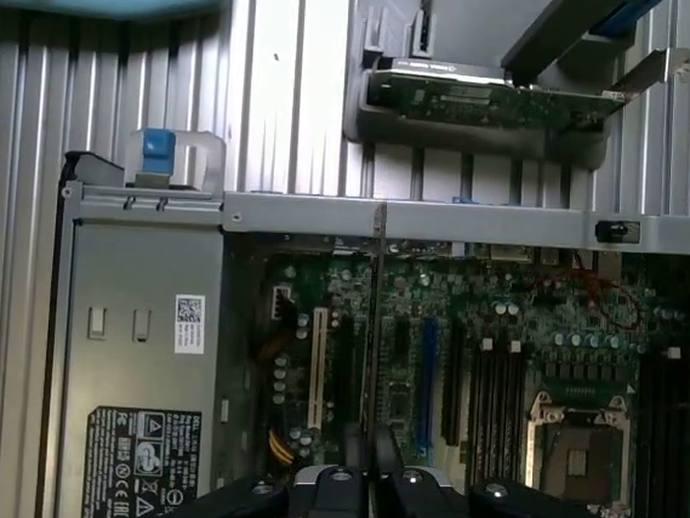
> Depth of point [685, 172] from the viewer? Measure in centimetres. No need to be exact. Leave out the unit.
39
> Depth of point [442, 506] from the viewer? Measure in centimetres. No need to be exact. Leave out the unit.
9
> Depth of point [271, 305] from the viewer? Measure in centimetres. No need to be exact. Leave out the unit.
35
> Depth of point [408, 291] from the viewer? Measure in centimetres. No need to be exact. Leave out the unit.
36
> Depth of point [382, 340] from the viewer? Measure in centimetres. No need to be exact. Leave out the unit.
36
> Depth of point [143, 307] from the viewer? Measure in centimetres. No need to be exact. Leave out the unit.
21
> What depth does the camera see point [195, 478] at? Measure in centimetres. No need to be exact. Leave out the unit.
21
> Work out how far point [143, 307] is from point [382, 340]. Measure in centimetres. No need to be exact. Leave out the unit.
20
